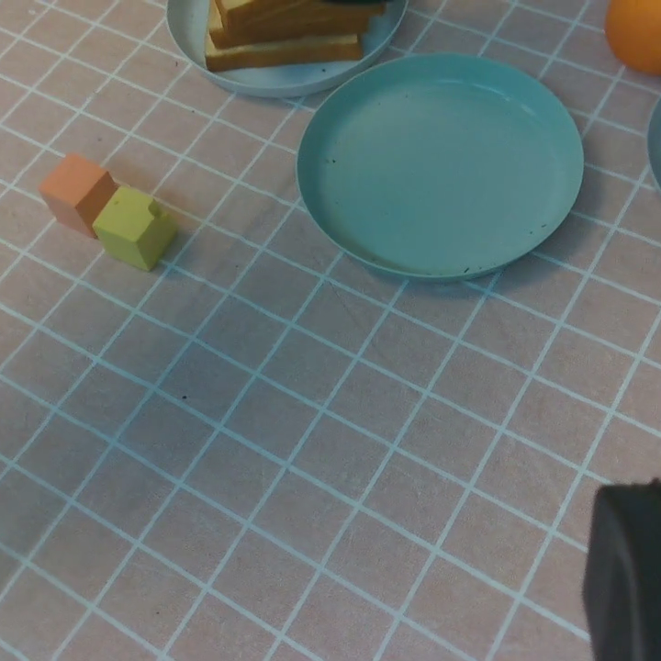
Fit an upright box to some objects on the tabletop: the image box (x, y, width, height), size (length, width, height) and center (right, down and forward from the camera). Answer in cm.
yellow green block: [93, 186, 84, 85], [3.8, 3.7, 3.7], [-12.8, -6.4, 55.2] cm
orange block: [39, 153, 79, 85], [3.8, 3.6, 4.2], [-16.7, -8.8, 56.6] cm

